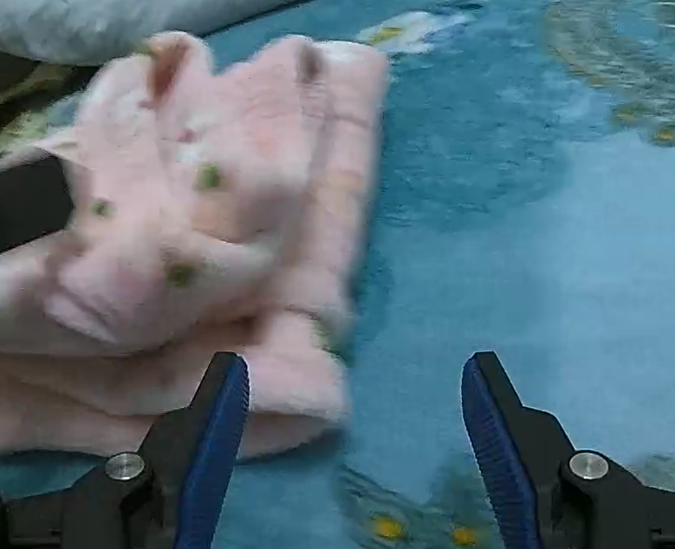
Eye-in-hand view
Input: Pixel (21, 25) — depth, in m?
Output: Roughly 0.646 meters from the viewpoint.
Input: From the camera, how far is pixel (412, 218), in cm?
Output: 24.8 centimeters, roughly.
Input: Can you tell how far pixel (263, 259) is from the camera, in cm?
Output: The camera is 17.7 centimeters from pixel (263, 259).
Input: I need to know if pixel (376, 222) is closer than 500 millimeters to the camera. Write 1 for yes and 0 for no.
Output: 1
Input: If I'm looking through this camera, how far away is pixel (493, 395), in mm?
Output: 99 millimeters.
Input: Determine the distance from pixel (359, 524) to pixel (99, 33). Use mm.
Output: It comes to 723 millimeters.
